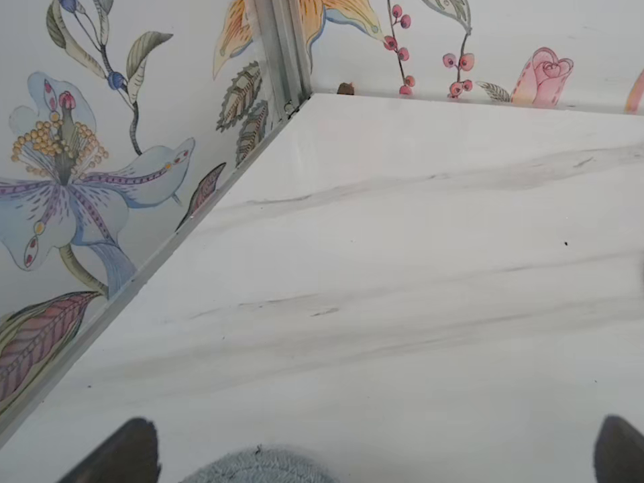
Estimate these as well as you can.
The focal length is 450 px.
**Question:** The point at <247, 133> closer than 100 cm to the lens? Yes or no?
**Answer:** Yes.

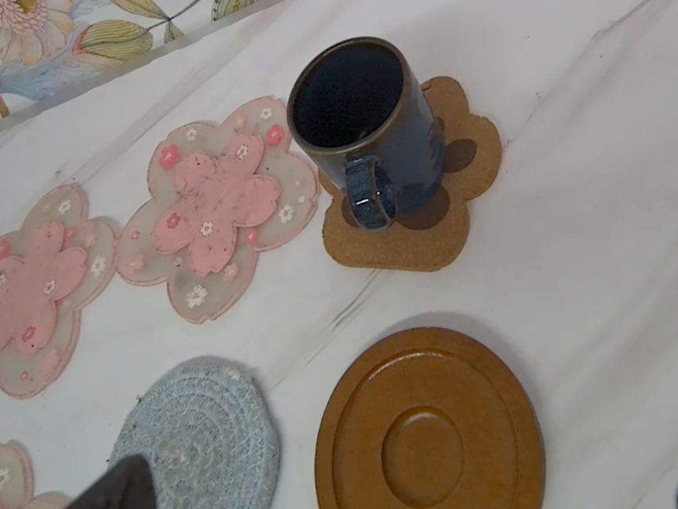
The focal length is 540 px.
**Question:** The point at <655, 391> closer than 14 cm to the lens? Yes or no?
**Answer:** No.

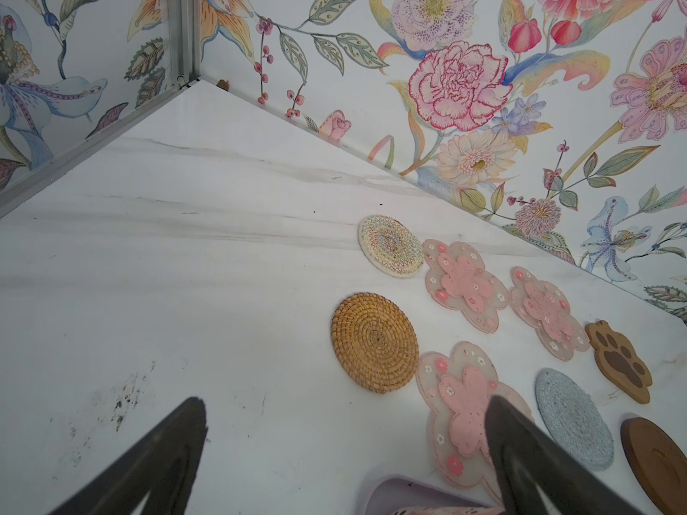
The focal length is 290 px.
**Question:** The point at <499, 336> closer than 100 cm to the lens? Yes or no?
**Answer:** Yes.

